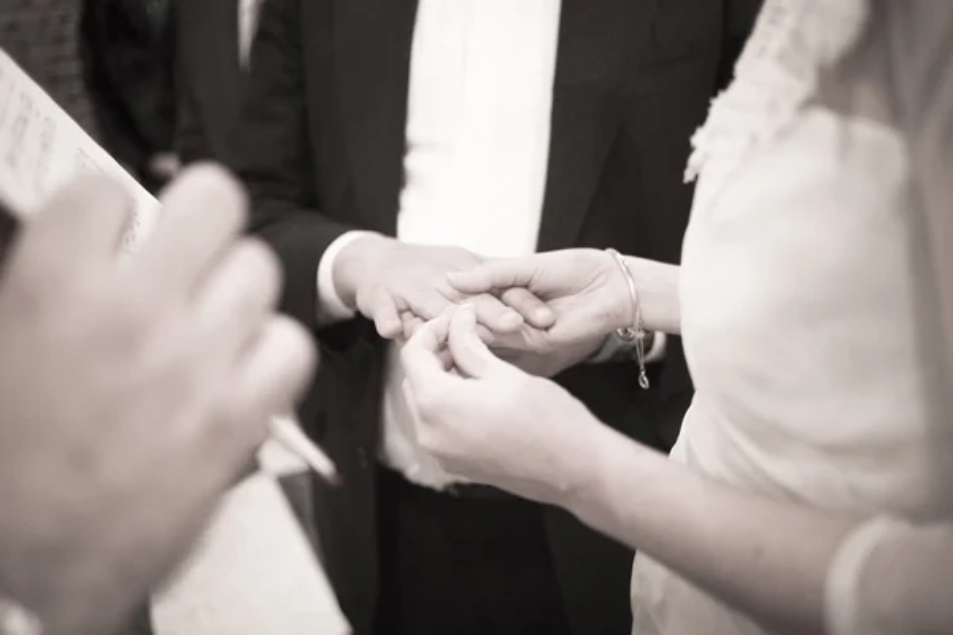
Find the depth of the silver bracelet at pixel column 636, row 319.
Roughly 81.1 cm
If you measured the silver bracelet at pixel column 636, row 319 with a tape, what would you get along its longest side?
Roughly 9.1 cm
At what distance from the camera does the shirt cuff at pixel column 326, row 281 appear?
Roughly 93.6 cm
